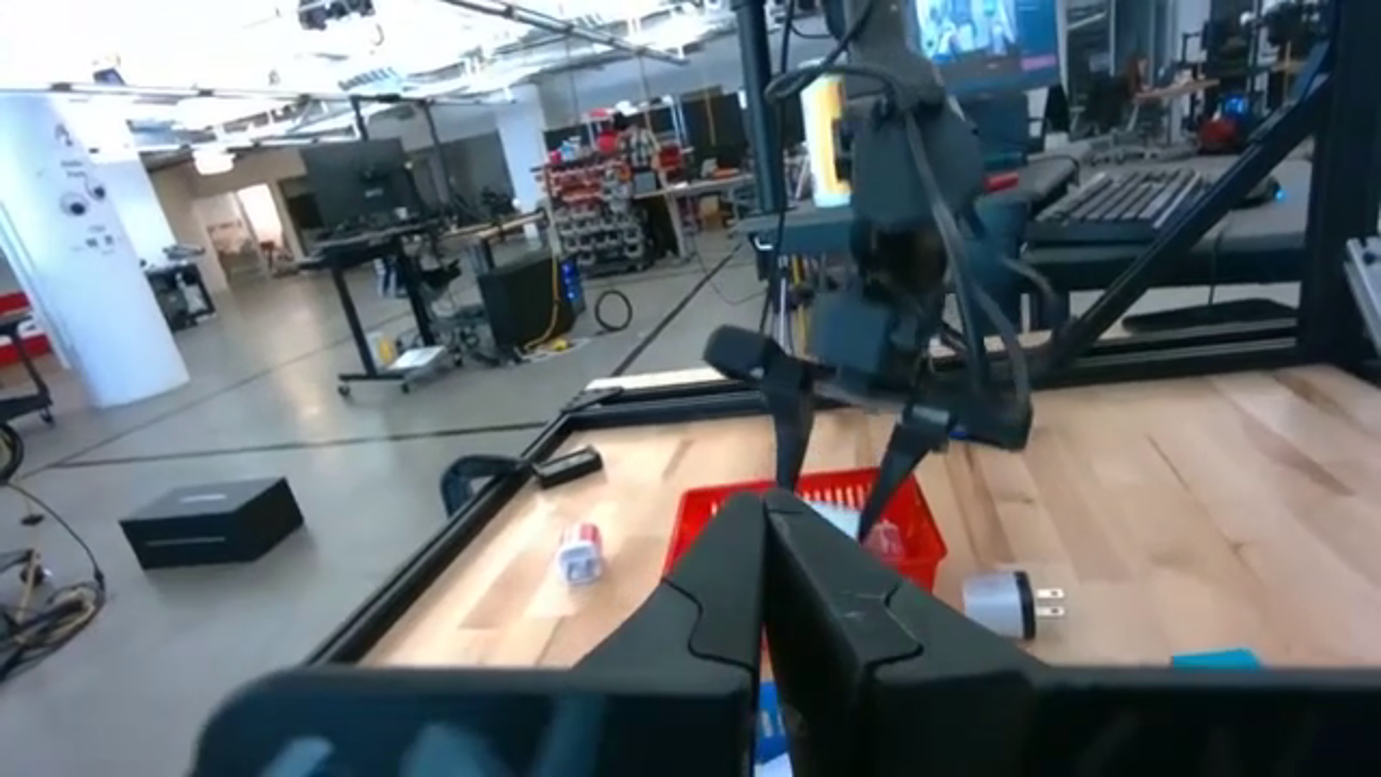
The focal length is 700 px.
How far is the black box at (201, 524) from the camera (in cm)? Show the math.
Physical span ≈ 63.0 cm
Opposite edges: (124, 532), (300, 516)
Span in the image = √((300 − 124)² + (532 − 516)²) = 177 px
Depth = focal length × physical span ÷ span in the image = 700 × 63.0 ÷ 177 = 249.2 cm
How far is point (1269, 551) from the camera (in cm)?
39.4
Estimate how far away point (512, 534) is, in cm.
58.6
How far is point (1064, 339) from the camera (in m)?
0.66
